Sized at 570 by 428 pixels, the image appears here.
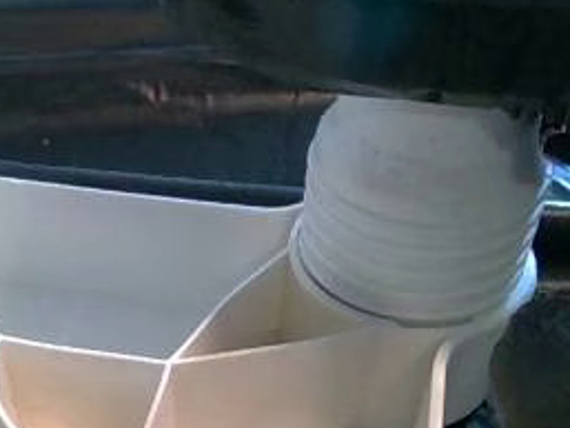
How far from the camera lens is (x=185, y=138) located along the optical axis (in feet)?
1.033

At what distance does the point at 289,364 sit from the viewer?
0.194 meters

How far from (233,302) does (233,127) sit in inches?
4.72

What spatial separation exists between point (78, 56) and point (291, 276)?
0.176 meters

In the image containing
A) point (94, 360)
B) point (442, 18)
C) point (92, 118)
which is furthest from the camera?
point (92, 118)

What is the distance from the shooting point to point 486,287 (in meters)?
0.199

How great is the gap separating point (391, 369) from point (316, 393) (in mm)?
17

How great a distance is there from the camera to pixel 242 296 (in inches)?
8.25

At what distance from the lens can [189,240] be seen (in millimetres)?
230

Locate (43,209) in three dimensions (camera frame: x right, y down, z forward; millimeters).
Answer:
(-63, -1, 230)

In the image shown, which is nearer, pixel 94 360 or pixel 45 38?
pixel 94 360

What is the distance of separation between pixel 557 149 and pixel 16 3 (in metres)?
0.277

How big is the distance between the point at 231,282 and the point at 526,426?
14.1 centimetres

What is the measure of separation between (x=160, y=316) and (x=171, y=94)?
118mm

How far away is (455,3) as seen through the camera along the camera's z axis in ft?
0.449

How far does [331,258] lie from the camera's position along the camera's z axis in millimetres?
202

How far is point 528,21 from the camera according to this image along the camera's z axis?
0.139 metres

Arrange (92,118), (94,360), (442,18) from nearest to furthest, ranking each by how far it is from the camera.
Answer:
1. (442,18)
2. (94,360)
3. (92,118)

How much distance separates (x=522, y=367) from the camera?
0.321 ft

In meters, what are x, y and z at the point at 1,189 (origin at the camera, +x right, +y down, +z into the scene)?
(-0.074, -0.006, 0.229)

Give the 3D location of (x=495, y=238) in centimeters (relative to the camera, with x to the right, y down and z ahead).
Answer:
(4.2, 0.5, 19.2)

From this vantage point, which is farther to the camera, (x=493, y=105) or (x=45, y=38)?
(x=45, y=38)
